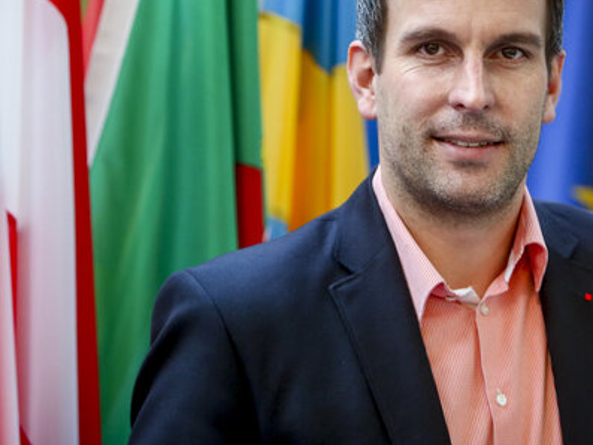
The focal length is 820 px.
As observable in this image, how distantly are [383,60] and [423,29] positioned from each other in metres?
0.10

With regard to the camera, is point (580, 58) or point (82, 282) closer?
point (82, 282)

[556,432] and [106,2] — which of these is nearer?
[556,432]

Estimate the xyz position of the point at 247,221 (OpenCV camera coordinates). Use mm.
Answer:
(-111, -3, 1844)

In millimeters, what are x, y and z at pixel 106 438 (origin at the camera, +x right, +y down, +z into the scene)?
(-394, 447, 1736)

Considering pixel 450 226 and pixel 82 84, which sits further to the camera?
pixel 82 84

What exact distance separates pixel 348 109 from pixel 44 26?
31.5 inches

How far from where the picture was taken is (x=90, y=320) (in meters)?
1.54

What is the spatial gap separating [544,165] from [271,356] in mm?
1397

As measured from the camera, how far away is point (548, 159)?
7.55ft

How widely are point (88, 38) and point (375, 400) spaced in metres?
1.06

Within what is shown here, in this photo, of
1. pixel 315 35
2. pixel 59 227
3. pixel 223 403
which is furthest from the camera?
pixel 315 35

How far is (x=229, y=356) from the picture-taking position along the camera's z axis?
1.16 meters

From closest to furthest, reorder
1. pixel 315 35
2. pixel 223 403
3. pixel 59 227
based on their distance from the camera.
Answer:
pixel 223 403
pixel 59 227
pixel 315 35

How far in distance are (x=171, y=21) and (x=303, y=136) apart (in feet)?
1.56

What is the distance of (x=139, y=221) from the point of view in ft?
5.71

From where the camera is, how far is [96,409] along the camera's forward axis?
1.54 m

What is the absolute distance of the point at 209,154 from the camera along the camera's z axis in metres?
1.73

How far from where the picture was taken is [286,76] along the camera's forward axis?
1.94 metres

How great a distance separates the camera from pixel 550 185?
2292 millimetres

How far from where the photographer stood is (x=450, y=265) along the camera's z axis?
1.31 metres

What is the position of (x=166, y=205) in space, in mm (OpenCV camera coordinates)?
(-282, -38, 1780)

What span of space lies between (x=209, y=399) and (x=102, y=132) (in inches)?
30.9
